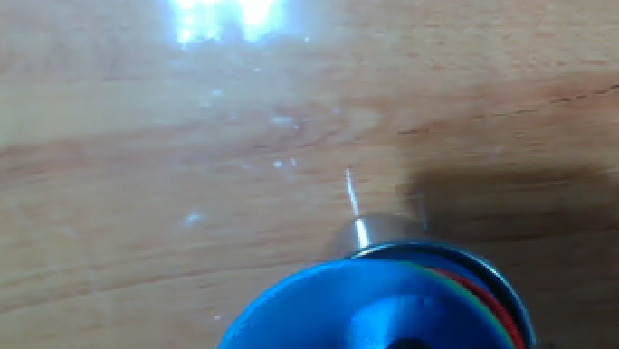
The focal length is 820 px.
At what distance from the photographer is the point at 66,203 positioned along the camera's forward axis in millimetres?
418

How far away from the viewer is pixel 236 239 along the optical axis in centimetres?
42.0

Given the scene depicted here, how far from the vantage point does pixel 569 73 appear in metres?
0.41

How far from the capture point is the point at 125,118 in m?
0.41

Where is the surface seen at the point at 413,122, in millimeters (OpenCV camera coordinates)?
(53, -27, 411)

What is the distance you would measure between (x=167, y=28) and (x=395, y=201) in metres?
0.14

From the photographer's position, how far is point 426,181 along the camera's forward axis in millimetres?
415

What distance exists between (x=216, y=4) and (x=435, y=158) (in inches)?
5.21

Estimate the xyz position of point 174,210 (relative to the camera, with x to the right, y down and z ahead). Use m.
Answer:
(-0.067, 0.018, 0.418)

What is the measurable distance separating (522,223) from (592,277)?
0.160 ft

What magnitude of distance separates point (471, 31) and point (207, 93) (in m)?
0.14

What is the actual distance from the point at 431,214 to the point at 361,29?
0.10 metres

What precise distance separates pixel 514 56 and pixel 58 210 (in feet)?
0.79

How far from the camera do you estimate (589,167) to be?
41.3 cm

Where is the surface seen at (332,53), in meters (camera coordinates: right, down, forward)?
(0.011, -0.060, 0.406)

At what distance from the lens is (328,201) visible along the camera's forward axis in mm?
417

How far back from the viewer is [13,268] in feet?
1.39

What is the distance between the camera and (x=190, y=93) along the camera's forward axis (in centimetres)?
41.0
